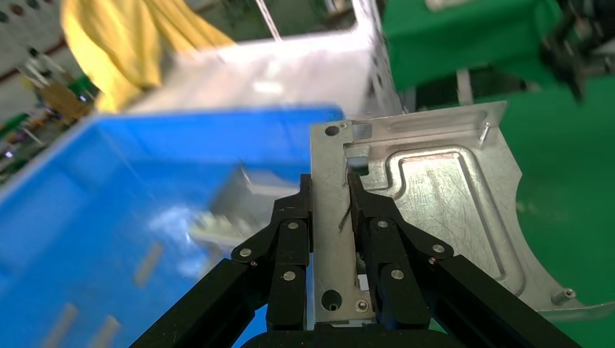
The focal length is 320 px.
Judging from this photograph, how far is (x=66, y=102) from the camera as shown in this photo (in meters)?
3.069

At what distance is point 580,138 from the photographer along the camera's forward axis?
0.582 m

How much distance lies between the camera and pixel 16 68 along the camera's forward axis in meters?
3.233

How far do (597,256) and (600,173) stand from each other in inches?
6.48

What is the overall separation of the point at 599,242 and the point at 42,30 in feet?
15.727

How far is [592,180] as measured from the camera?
51.6 cm

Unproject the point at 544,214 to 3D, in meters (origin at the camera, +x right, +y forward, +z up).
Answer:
(0.380, 0.503, -0.059)

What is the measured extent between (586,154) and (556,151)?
0.042 meters

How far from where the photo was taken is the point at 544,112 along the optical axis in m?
0.653

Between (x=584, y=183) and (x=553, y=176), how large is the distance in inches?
1.65

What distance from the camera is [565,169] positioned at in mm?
548

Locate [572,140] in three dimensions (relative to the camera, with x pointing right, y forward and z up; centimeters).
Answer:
(49.5, 58.6, 7.1)

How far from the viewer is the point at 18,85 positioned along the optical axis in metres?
3.223

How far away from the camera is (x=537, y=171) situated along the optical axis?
0.565 metres

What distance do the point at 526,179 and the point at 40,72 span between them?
13.737 ft

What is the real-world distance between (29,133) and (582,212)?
402.2cm

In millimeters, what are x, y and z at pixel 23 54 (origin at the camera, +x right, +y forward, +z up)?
(-2999, 3301, 1299)

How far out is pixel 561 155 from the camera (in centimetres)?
57.1
